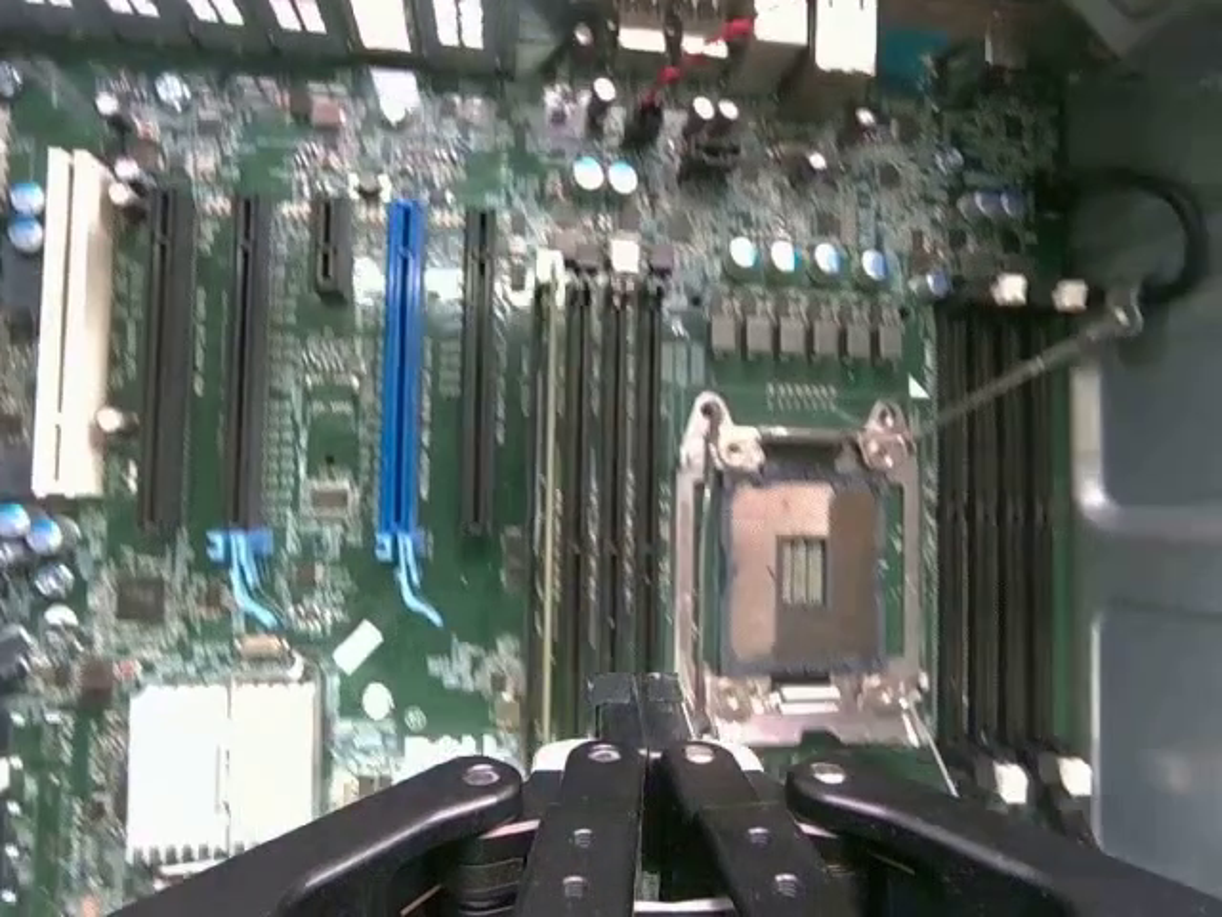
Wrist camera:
grip width for the silver processor socket (centimeters): 7.6
